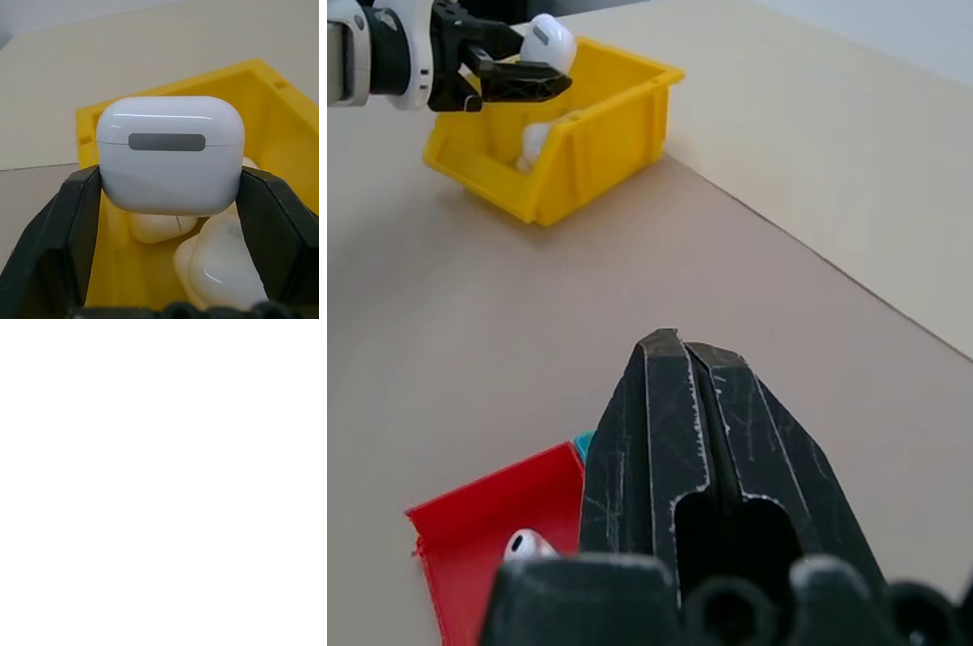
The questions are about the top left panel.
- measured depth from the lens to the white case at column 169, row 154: 3.4in
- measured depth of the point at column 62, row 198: 2.8in
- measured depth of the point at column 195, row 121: 3.3in
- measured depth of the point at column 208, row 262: 4.4in
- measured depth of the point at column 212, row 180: 3.4in
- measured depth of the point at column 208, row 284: 4.3in
